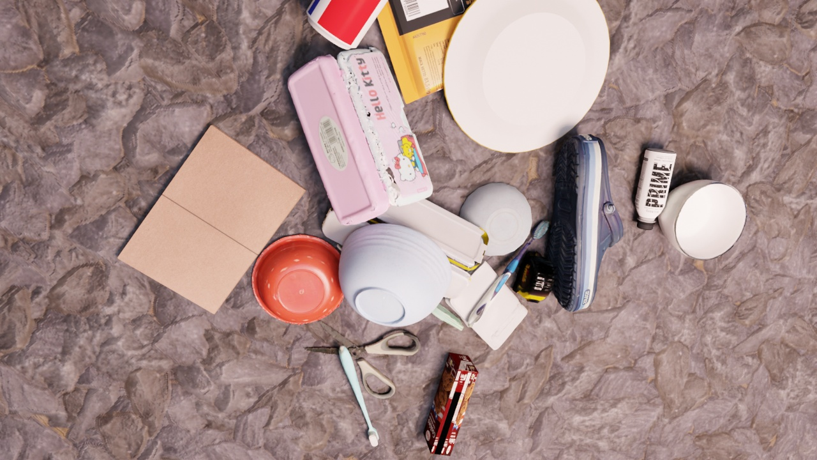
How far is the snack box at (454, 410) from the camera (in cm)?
87.4
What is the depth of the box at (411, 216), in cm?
78.4
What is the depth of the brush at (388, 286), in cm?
81.8
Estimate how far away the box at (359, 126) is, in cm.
72.5
